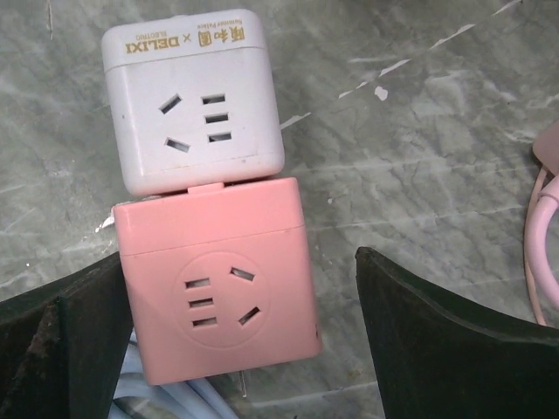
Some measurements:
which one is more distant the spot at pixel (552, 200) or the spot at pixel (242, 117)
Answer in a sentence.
Of the two, the spot at pixel (552, 200) and the spot at pixel (242, 117), the farther is the spot at pixel (552, 200).
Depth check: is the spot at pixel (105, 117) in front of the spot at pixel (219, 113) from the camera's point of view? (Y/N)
N.
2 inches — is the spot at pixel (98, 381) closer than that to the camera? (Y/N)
N.
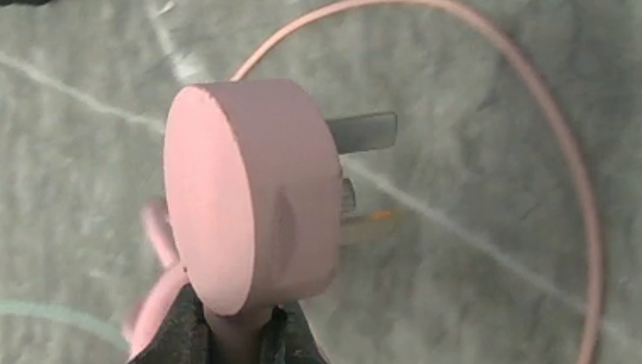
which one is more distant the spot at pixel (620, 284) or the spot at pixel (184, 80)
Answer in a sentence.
Of the two, the spot at pixel (620, 284) and the spot at pixel (184, 80), the farther is the spot at pixel (184, 80).
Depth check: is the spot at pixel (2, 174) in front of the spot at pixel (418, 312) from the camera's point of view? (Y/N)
N.
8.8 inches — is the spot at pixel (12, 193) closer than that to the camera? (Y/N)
N.
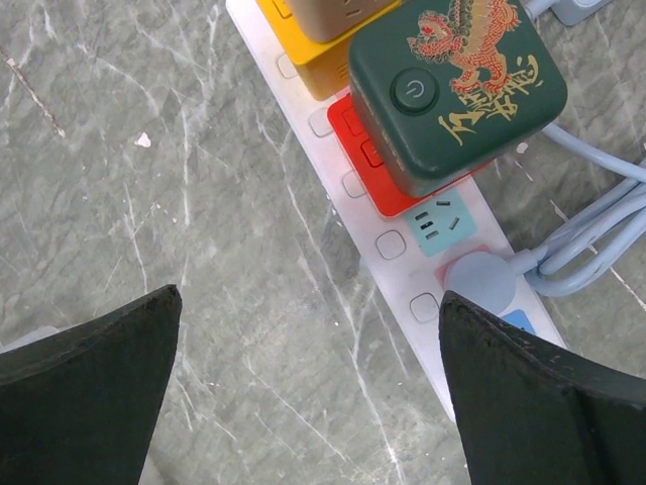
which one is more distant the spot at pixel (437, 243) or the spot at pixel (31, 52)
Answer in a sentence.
Of the two, the spot at pixel (437, 243) and the spot at pixel (31, 52), the farther is the spot at pixel (31, 52).
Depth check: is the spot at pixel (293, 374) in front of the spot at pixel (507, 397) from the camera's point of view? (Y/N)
N.
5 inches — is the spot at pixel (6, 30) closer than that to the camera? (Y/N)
N.
